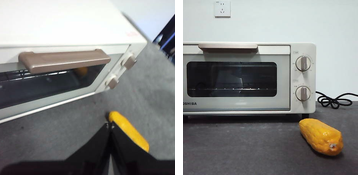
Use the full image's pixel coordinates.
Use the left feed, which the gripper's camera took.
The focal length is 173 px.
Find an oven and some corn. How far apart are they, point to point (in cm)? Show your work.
Oven: pixel (54, 23), depth ≈ 25.0 cm
Corn: pixel (128, 130), depth ≈ 43.5 cm
Difference across the image ≈ 23.3 cm
Depth difference = 43.5 − 25.0 = 18.5 cm
Straight-line distance = √(difference across the image² + depth difference²) = √(23.3² + 18.5²) = 29.8 cm
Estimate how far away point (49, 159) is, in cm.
33.1
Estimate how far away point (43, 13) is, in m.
0.251
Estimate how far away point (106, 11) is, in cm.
37.9
